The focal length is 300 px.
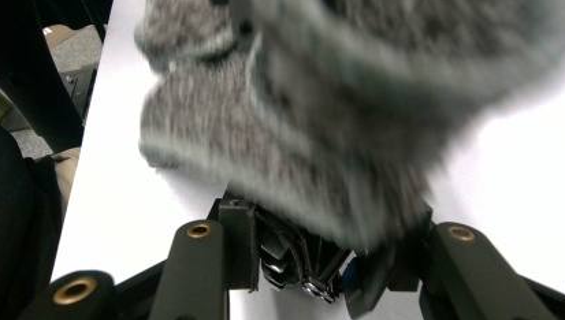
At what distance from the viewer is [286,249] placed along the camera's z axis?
0.261 feet

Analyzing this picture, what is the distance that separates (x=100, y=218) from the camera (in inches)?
5.54

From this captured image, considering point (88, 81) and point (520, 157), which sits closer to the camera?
point (520, 157)

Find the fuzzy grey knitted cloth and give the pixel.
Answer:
(320, 111)

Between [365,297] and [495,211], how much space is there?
3.63 inches

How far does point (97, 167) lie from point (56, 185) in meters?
0.154

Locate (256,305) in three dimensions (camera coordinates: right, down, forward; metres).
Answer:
(-0.010, 0.057, 0.115)

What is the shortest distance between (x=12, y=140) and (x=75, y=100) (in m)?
1.108

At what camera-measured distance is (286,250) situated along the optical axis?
8.0 cm

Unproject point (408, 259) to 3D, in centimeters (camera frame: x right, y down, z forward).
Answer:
(3.1, 2.5, 7.4)

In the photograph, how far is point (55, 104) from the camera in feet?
1.313

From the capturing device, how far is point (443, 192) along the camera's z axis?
13.8 centimetres

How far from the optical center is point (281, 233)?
78 millimetres

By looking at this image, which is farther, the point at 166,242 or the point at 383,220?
the point at 166,242

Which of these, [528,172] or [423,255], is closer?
[423,255]

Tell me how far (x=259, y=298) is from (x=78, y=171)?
0.387 ft

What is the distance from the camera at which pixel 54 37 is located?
54.52 inches

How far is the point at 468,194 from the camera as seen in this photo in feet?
0.447
